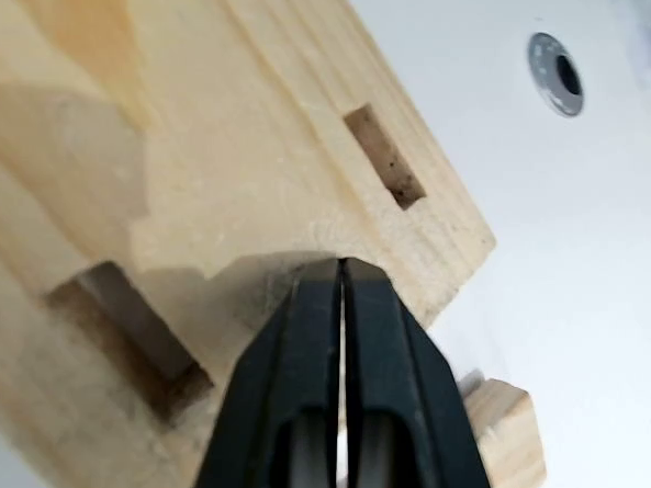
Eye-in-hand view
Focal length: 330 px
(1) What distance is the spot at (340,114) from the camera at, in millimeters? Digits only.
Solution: 113
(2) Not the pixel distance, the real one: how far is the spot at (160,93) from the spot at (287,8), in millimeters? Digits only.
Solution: 52
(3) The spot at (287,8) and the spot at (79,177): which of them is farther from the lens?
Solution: spot at (287,8)
